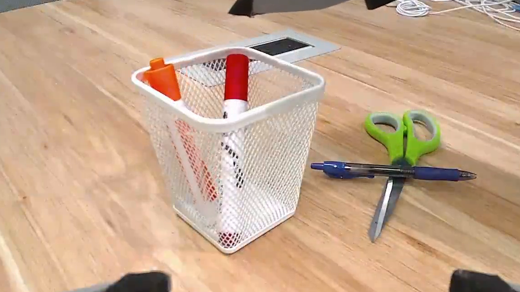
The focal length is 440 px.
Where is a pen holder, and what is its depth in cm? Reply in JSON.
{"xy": [233, 172], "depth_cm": 25.4}
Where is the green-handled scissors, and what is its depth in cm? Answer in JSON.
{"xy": [395, 134], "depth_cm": 43.4}
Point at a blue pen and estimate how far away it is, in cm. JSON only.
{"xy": [338, 169], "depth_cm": 37.4}
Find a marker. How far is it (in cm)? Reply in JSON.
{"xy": [237, 63], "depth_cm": 31.7}
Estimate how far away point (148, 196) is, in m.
0.346
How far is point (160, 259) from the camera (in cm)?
29.1
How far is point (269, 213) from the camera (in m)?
0.307
